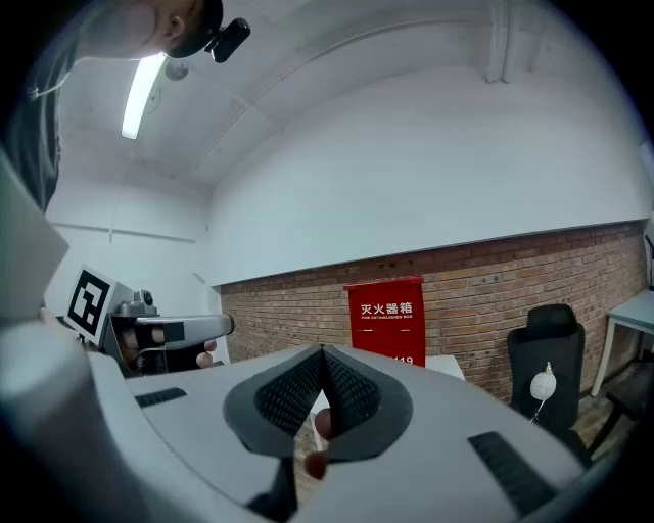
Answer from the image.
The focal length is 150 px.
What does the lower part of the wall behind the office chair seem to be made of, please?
It seems to be made of brick.
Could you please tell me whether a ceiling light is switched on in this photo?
Yes, a long ceiling light is glowing near the top left.
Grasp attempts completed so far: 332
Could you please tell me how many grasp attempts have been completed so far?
So far, 332 grasp attempts have been completed.
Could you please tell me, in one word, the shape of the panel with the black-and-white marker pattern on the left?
Square
Judging by depth only, is pixel (320, 240) nearer to the viewer than pixel (300, 124)? Return JSON.
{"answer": true}
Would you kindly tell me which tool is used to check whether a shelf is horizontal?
A spirit level
